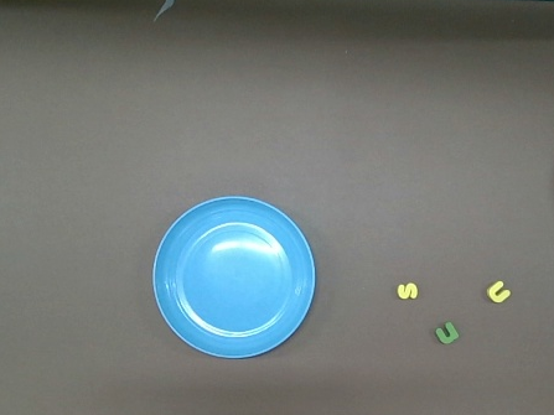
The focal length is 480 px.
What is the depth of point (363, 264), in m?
0.61
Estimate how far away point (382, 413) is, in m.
0.61
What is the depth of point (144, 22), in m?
0.61
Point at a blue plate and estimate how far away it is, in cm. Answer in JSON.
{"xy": [234, 276], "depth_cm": 60.3}
